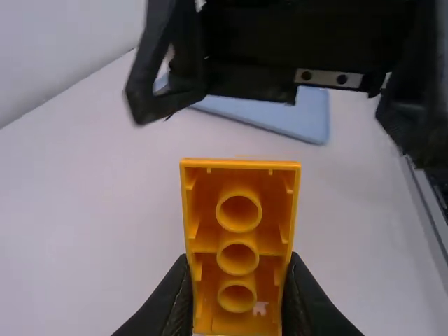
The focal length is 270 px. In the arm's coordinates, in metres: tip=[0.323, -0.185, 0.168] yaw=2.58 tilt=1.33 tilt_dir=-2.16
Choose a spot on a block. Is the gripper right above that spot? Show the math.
Block: at (239, 241)
Going straight down, the gripper lands at: (231, 269)
Offset right in the image ≈ 0.000 m
Offset up in the image ≈ -0.002 m
Image right, in the arm's axes = (cos(yaw), sin(yaw)) = (cos(2.58), sin(2.58)) = (-0.846, 0.533)
Image up, in the arm's axes = (-sin(yaw), cos(yaw)) = (-0.533, -0.846)
Move = offset right × image right + offset up × image up = 0.000 × (-0.846, 0.533) + (-0.002) × (-0.533, -0.846) = (0.001, 0.002) m
Target = tip + move = (0.323, -0.185) + (0.001, 0.002) = (0.324, -0.183) m
Length of the move = √(0.001² + 0.002²) = 0.002 m
Lined up (within 0.02 m)? 0.002 < 0.02, so yes
